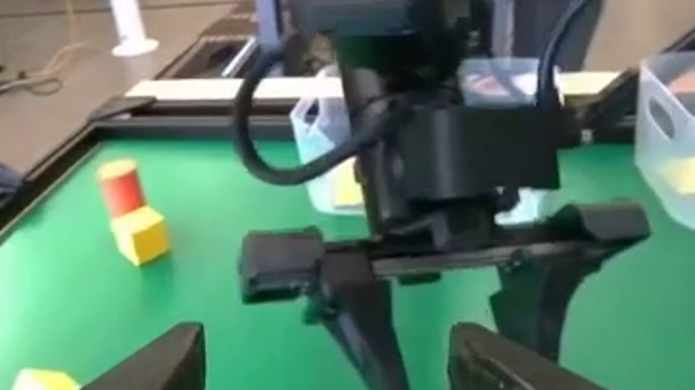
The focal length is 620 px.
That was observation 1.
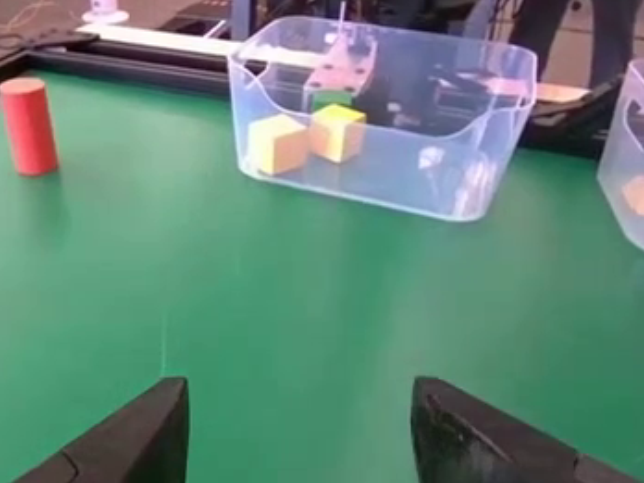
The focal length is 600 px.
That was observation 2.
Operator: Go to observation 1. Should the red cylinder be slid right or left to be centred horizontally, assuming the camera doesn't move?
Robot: Right
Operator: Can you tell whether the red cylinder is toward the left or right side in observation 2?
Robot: Left
